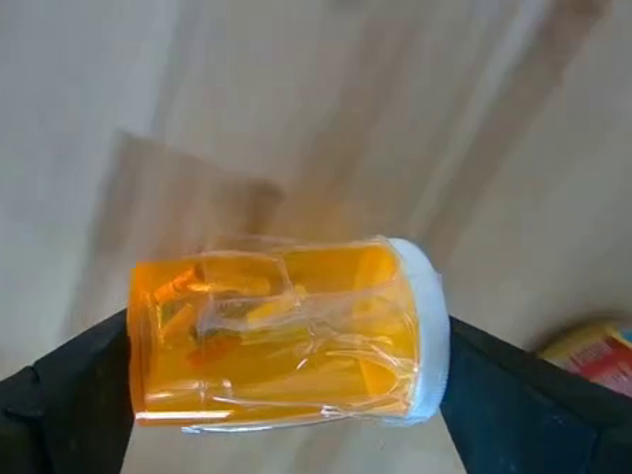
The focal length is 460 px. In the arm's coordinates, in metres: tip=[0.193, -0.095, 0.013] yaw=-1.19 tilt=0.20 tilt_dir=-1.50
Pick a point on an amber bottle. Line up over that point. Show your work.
Amber bottle: at (278, 337)
Going straight down, the gripper lands at: (295, 335)
Gap right in the image ≈ -0.008 m
Gap up in the image ≈ 0.012 m
Image right, in the arm's axes = (cos(yaw), sin(yaw)) = (cos(-1.19), sin(-1.19)) = (0.372, -0.928)
Image up, in the arm's axes = (-sin(yaw), cos(yaw)) = (0.928, 0.372)
Move = gap right × image right + gap up × image up = -0.008 × (0.372, -0.928) + 0.012 × (0.928, 0.372) = (0.008, 0.012) m
New position = tip + move = (0.193, -0.095) + (0.008, 0.012) = (0.201, -0.083) m
Distance to move = √(0.008² + 0.012²) = 0.014 m
Lined up to begin with (within 0.02 m)? 0.014 < 0.02, so yes
